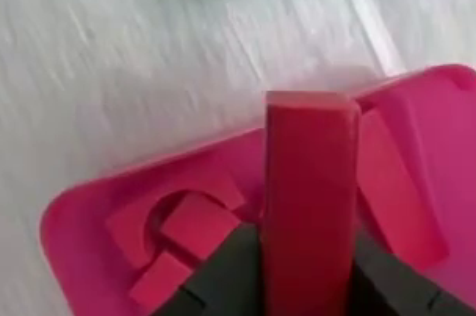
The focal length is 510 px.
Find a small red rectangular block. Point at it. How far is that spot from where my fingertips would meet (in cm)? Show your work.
Where the fingertips would meet: pixel (297, 247), depth ≈ 10.9 cm
Small red rectangular block: pixel (166, 274), depth ≈ 22.7 cm
Ahead = object depth - fingertip depth = 22.7 - 10.9 = 11.8 cm
Right of the fingertips ≈ -4.7 cm
Down from the fingertips ≈ 3.2 cm
Distance = √(ahead² + right² + down²) = √(11.8² + (-4.7)² + 3.2²) = 13.1 cm
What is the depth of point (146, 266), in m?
0.227
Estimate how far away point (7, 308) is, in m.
0.278
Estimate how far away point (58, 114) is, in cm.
25.9
